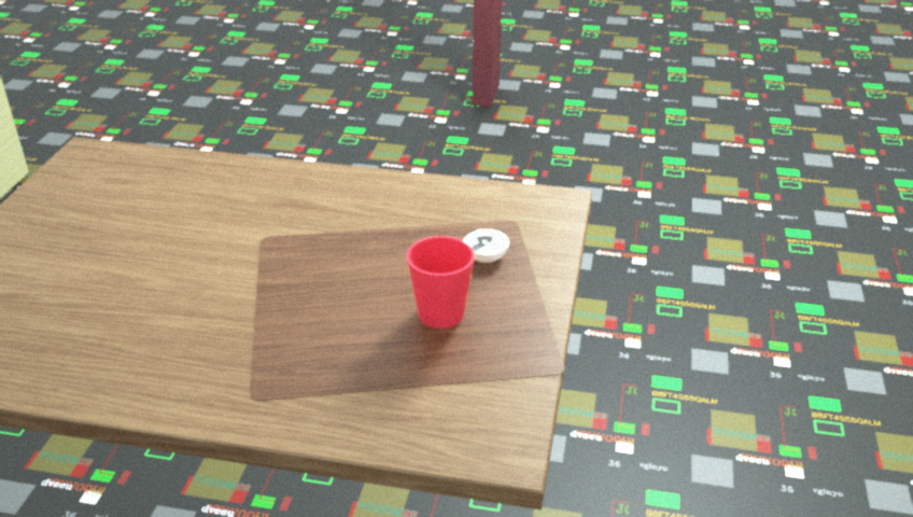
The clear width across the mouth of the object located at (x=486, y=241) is 5.6 cm.
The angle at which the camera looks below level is 35 degrees.
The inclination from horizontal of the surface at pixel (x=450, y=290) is 82 degrees.
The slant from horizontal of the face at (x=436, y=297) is 82 degrees.
